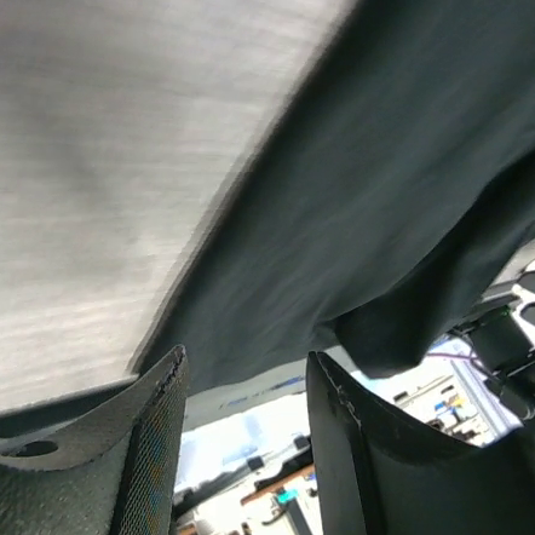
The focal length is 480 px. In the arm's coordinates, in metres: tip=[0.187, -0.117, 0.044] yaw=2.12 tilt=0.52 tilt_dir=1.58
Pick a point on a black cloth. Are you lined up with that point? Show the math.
Black cloth: at (456, 125)
Spot straight below the gripper: (209, 270)
Offset right in the picture ≈ 0.084 m
Offset up in the picture ≈ 0.033 m
Picture right, in the arm's axes = (cos(yaw), sin(yaw)) = (cos(2.12), sin(2.12)) = (-0.522, 0.853)
Picture up, in the arm's axes = (-sin(yaw), cos(yaw)) = (-0.853, -0.522)
Move = offset right × picture right + offset up × picture up = 0.084 × (-0.522, 0.853) + 0.033 × (-0.853, -0.522) = (-0.072, 0.054) m
New position = tip + move = (0.187, -0.117) + (-0.072, 0.054) = (0.115, -0.063) m
Distance to move = √((-0.072)² + 0.054²) = 0.090 m
Lined up (within 0.02 m)? 0.090 ≥ 0.02, so no
